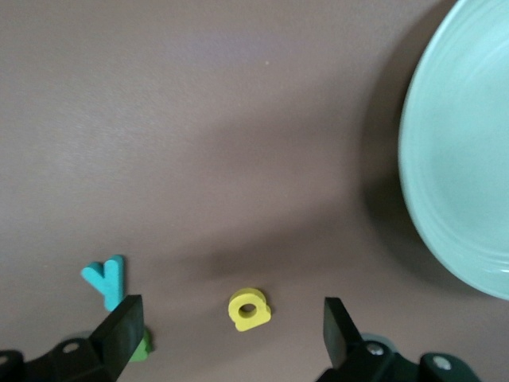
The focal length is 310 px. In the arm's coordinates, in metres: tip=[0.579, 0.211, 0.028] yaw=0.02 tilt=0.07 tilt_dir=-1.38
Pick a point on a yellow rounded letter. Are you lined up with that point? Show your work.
Yellow rounded letter: at (249, 308)
Going straight down, the gripper lands at: (238, 275)
Offset right in the picture ≈ 0.007 m
Offset up in the picture ≈ -0.024 m
Picture right, in the arm's axes = (cos(yaw), sin(yaw)) = (cos(0.02), sin(0.02)) = (1.000, 0.020)
Picture up, in the arm's axes = (-sin(yaw), cos(yaw)) = (-0.020, 1.000)
Move = offset right · picture right + offset up · picture up = 0.007 · (1.000, 0.020) + (-0.024) · (-0.020, 1.000) = (0.007, -0.024) m
New position = tip + move = (0.579, 0.211) + (0.007, -0.024) = (0.586, 0.187) m
Length of the move = √(0.007² + (-0.024)²) = 0.025 m
Lined up (within 0.02 m)? 0.025 ≥ 0.02, so no
